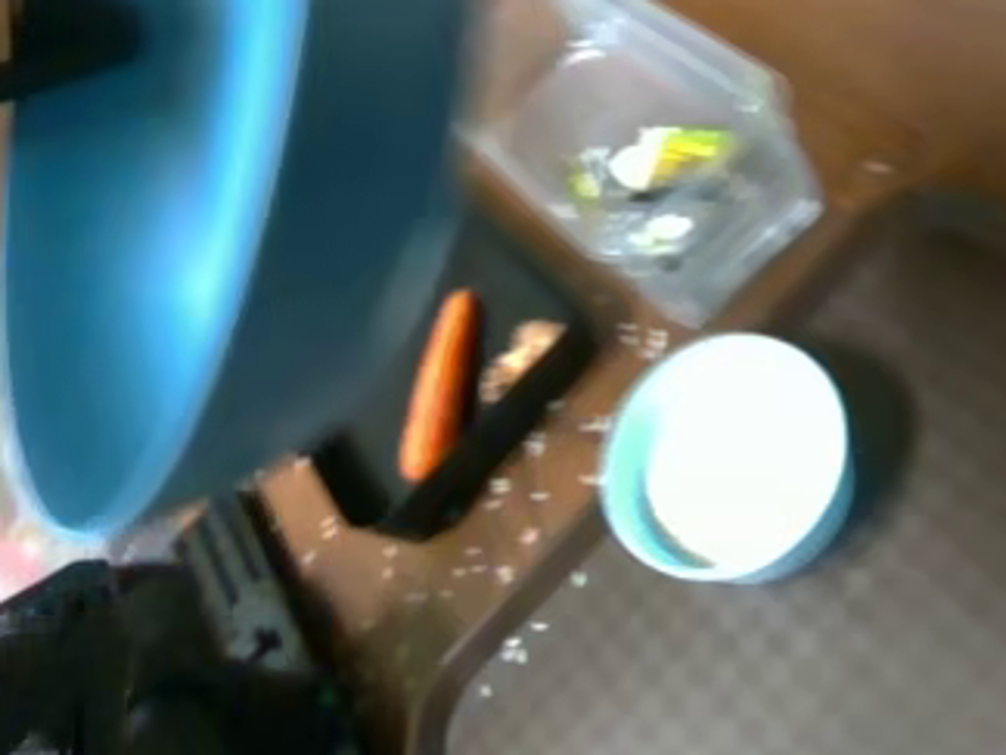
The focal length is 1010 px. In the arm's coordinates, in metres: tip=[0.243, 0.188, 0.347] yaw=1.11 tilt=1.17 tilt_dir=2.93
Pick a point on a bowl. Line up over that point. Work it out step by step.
Bowl: pixel (731, 433)
Spot straight below the gripper: below the image
Error right in the image ≈ -0.126 m
Error up in the image ≈ 0.222 m
Image right, in the arm's axes = (cos(yaw), sin(yaw)) = (cos(1.11), sin(1.11)) = (0.445, 0.896)
Image up, in the arm's axes = (-sin(yaw), cos(yaw)) = (-0.896, 0.445)
Move = error right · image right + error up · image up = -0.126 · (0.445, 0.896) + 0.222 · (-0.896, 0.445) = (-0.255, -0.014) m
Target = tip + move = (0.243, 0.188) + (-0.255, -0.014) = (-0.012, 0.174) m
Length of the move = √((-0.255)² + (-0.014)²) = 0.255 m
Lined up before moving (within 0.02 m)? 0.255 ≥ 0.02, so no
